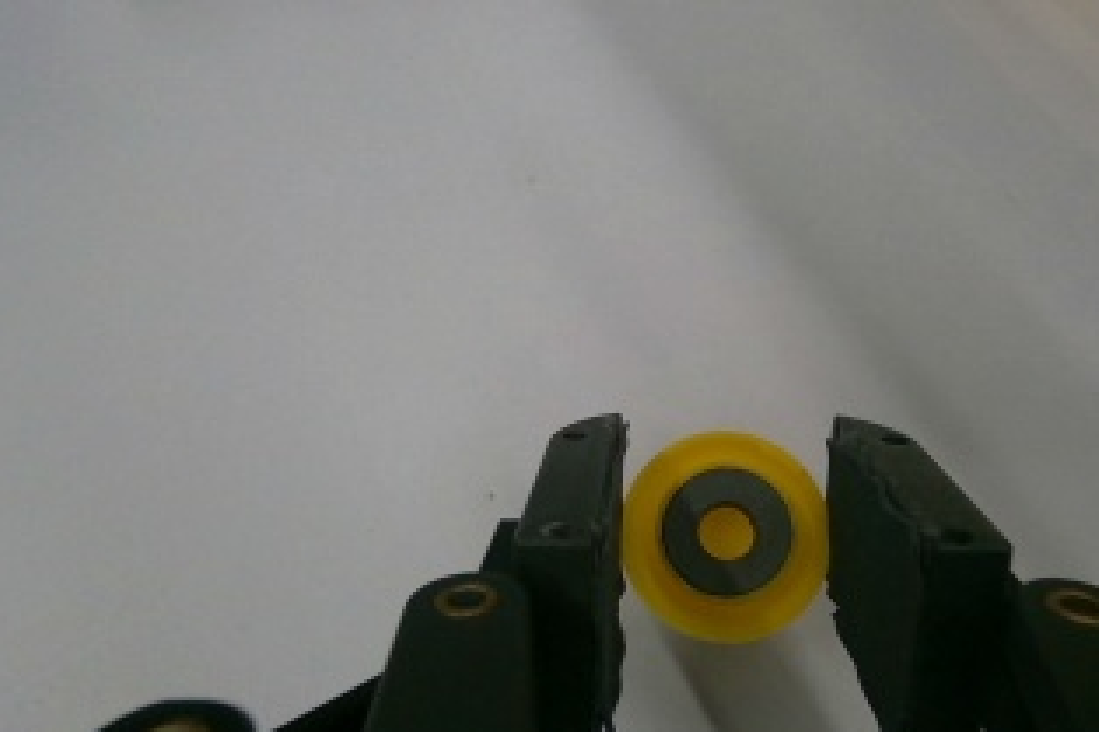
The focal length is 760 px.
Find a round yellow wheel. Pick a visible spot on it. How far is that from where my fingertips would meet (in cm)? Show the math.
Where the fingertips would meet: pixel (710, 464), depth: about 11.2 cm
Round yellow wheel: pixel (726, 506), depth: about 8.6 cm
Ahead = object depth - fingertip depth = 8.6 - 11.2 = -2.6 cm
Right of the fingertips: about 0.0 cm
Down from the fingertips: about 0.3 cm
Distance = sqrt(ahead^2 + right^2 + down^2) = sqrt((-2.6)^2 + 0.0^2 + 0.3^2) = 2.6 cm
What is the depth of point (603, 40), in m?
0.186
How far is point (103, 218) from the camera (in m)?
0.168
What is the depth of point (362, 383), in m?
0.149
